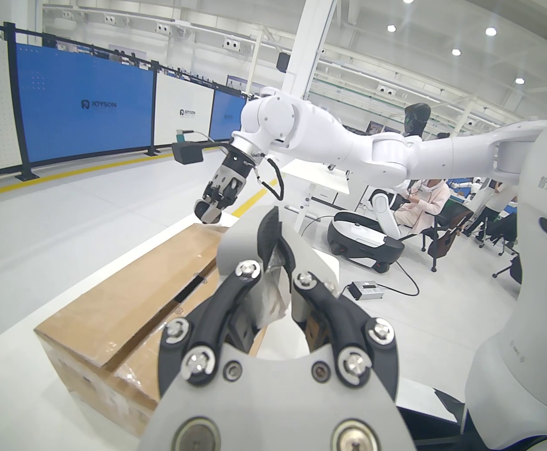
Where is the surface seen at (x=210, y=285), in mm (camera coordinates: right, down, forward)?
(-95, 91, 317)

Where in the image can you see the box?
[135,290]

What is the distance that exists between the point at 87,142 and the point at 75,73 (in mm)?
625

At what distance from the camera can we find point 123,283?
0.285 m

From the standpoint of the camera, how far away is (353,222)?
2085mm

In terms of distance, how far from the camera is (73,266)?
44.71 inches

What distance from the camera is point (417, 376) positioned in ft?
3.990

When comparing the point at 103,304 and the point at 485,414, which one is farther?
the point at 485,414

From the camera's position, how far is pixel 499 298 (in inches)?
89.77

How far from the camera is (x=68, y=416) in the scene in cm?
27.0

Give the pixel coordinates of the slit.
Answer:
(188, 290)

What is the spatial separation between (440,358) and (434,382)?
23.7 cm

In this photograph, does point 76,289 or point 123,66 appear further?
point 123,66

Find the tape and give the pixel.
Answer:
(272, 294)

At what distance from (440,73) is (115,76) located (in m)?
6.088

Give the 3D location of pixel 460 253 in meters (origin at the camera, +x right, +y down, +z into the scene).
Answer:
(2.916, 0.447, 3.096)

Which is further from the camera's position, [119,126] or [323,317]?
[119,126]

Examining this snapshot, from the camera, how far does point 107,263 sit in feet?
4.018

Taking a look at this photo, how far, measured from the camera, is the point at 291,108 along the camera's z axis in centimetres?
39.1

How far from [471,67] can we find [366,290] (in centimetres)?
583.5
